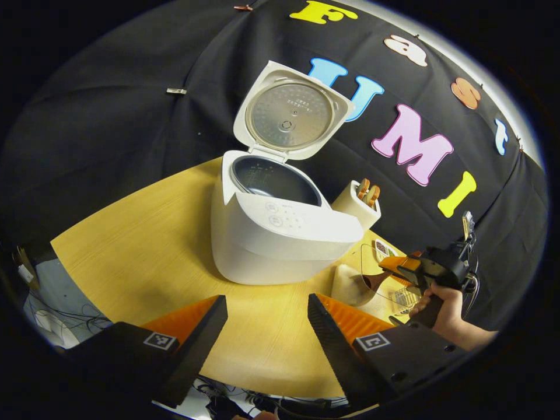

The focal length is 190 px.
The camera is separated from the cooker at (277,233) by 20.6 cm.
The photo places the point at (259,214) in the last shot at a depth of 21.0 cm.
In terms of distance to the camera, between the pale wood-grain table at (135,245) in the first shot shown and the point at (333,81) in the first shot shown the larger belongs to the point at (333,81) in the first shot shown.
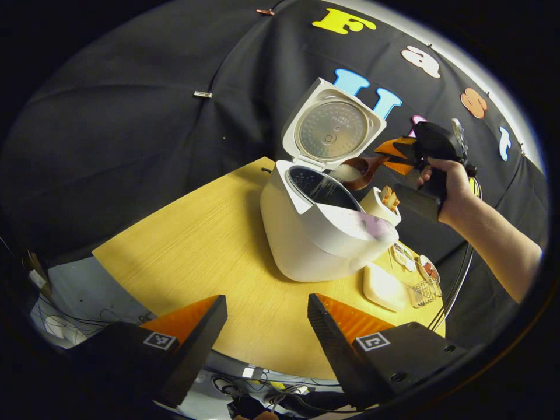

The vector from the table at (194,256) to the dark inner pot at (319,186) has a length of 38.2 cm.
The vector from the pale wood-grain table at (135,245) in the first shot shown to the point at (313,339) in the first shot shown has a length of 39.9 cm.
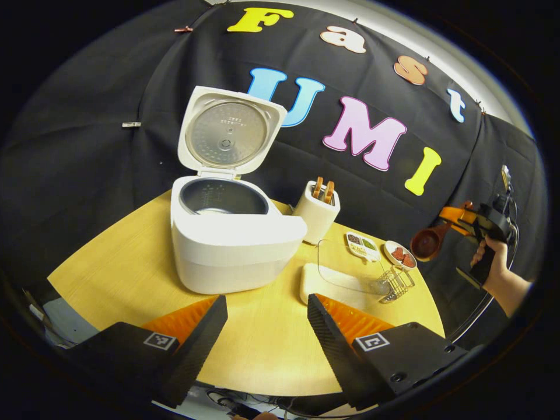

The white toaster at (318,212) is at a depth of 55.1 cm.
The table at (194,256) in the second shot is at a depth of 30.5 cm.
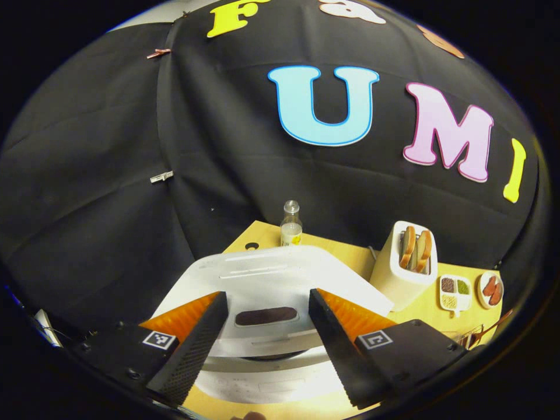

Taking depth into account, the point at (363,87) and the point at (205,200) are 76.1 cm apart.
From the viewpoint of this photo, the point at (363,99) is 39.2 cm away.
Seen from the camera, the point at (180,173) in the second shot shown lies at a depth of 84.5 cm.
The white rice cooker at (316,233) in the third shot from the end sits 26.6 cm from the camera.
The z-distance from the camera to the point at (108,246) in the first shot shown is 22.6 cm.
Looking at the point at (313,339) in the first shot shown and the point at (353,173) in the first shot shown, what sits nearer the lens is the point at (313,339) in the first shot shown.
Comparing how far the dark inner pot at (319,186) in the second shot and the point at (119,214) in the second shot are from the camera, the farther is the point at (119,214) in the second shot.
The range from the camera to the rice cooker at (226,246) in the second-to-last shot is 23.5 cm.
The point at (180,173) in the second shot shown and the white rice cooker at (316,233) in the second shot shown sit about 84.9 cm from each other.
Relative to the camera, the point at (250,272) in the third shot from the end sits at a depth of 33.8 cm.
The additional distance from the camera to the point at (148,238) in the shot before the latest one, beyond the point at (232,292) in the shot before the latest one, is 5.8 cm.
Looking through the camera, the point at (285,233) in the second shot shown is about 33.1 cm away.
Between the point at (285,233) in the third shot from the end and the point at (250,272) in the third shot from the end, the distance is 11.0 cm.
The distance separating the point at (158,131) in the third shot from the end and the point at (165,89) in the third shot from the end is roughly 21.0 cm.
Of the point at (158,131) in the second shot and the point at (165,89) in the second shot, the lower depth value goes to the point at (165,89) in the second shot.
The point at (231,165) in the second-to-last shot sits 47.9 cm from the camera.
